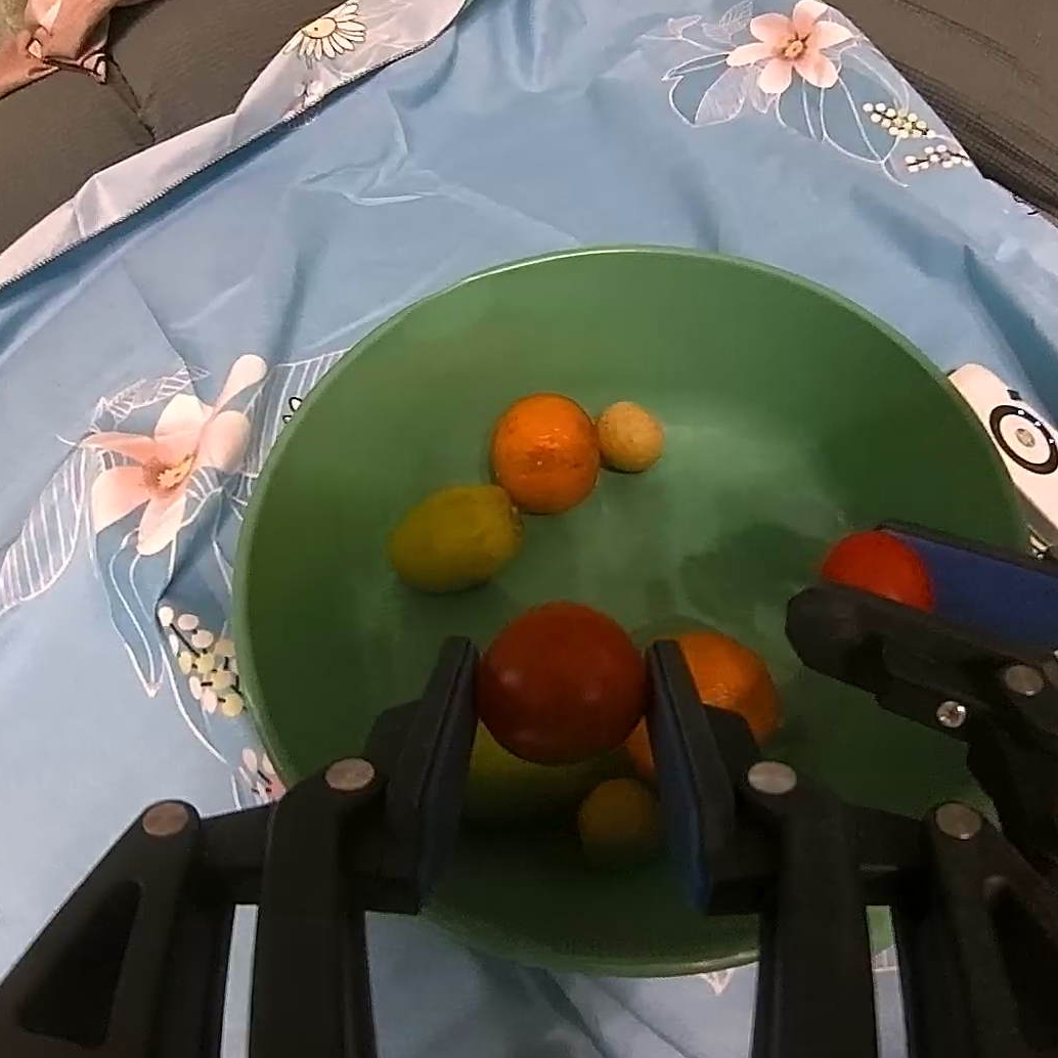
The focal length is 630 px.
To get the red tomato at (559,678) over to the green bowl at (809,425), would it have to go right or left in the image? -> Right
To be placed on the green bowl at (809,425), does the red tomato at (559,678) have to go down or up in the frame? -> Up
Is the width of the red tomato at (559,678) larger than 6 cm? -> No
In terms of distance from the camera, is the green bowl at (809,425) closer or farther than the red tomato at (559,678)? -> Farther
